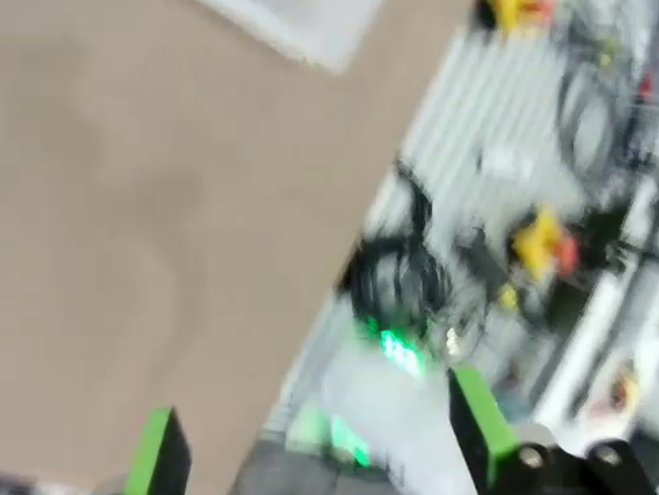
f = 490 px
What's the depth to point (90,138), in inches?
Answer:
12.7 inches
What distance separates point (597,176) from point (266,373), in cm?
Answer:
75.0 centimetres
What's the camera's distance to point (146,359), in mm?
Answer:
393 millimetres
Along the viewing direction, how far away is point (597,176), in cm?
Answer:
85.7 centimetres
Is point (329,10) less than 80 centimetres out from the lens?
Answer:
Yes
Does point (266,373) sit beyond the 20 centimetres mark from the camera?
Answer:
Yes
